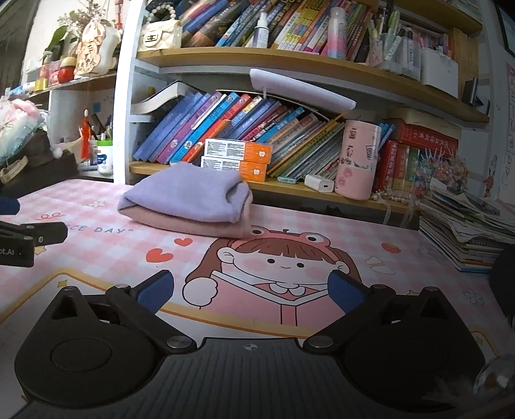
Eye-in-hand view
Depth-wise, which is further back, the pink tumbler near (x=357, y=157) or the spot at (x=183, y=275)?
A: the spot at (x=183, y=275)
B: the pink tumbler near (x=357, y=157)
B
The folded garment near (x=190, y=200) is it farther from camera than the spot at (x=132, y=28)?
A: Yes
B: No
B
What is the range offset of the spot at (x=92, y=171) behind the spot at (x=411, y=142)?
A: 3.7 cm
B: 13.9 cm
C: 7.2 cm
B
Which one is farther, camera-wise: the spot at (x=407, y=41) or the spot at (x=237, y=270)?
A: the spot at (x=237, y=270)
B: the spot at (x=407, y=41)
B
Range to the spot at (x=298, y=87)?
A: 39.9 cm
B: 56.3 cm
A
